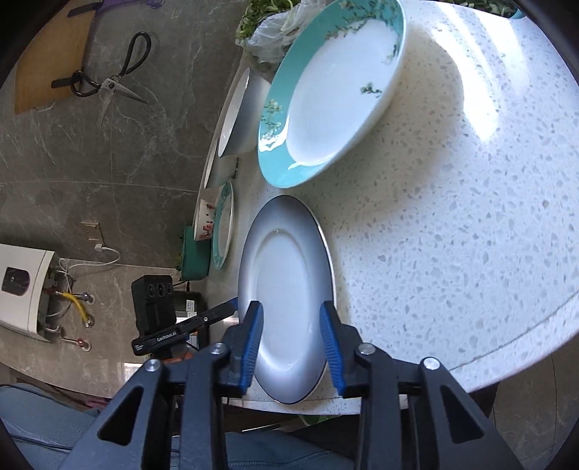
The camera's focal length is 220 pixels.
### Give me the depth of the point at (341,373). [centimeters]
About 6.9 centimeters from the camera.

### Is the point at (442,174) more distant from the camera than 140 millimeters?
No

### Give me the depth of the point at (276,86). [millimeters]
It's roughly 219 millimeters from the lens.

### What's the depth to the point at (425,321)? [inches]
Looks like 3.6 inches.

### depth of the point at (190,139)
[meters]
0.495 meters.

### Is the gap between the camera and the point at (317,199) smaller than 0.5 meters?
Yes

